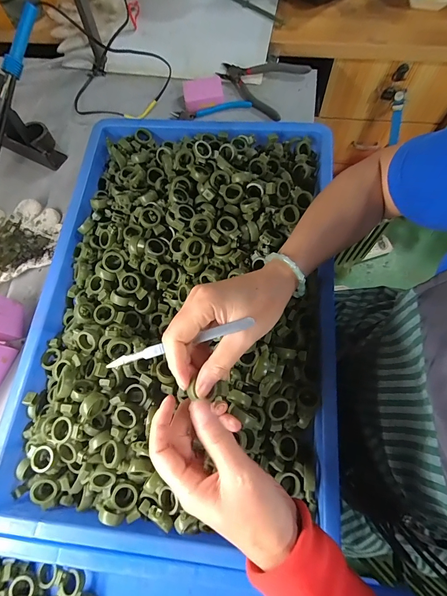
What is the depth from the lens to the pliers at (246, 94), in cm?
61.9
